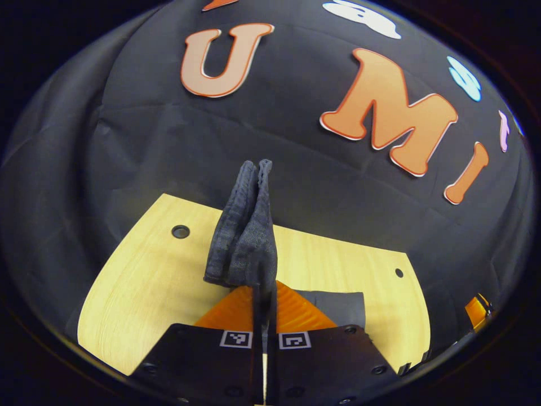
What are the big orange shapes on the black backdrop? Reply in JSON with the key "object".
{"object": "letters"}

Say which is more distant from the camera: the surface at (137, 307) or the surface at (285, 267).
the surface at (285, 267)

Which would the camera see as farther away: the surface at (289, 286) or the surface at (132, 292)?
the surface at (289, 286)

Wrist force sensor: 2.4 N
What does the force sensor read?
2.4 N

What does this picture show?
A fisheye view of a gripper with orange fingers holding a folded dark grey cloth above a light wooden table, with a black backdrop decorated with large letters.

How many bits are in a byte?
Eight

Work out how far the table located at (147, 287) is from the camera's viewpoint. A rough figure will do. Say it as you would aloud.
thirty-one centimetres

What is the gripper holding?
A dark grey cloth

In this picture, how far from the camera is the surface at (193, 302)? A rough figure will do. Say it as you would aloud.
thirty-two centimetres

